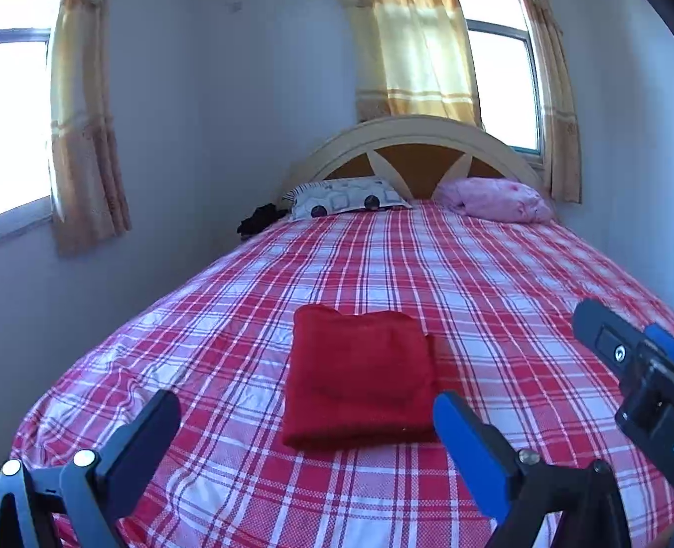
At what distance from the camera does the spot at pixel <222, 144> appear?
around 6.3 feet

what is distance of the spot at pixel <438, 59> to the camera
around 4.8 feet

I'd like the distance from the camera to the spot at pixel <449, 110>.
around 5.2 feet

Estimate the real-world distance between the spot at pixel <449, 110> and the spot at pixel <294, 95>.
around 3.2 feet

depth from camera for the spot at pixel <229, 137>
around 6.2 feet

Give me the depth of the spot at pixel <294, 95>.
around 5.7 feet

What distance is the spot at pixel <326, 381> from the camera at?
around 1.1 feet

